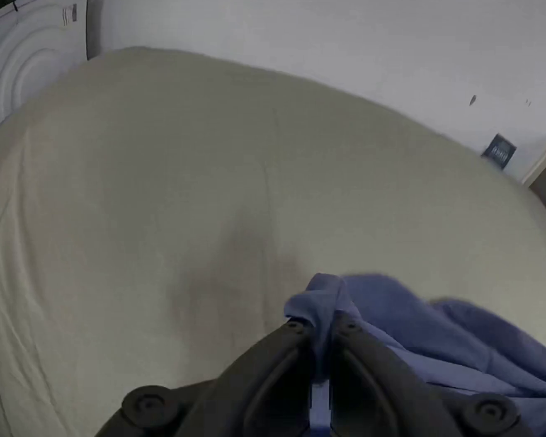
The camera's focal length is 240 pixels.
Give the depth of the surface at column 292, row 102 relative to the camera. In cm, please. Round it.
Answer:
54
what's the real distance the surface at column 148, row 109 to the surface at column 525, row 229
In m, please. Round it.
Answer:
1.03
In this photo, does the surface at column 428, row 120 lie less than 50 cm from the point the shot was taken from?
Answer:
No
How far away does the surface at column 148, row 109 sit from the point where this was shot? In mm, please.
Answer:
411
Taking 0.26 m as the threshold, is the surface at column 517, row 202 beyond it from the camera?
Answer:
Yes
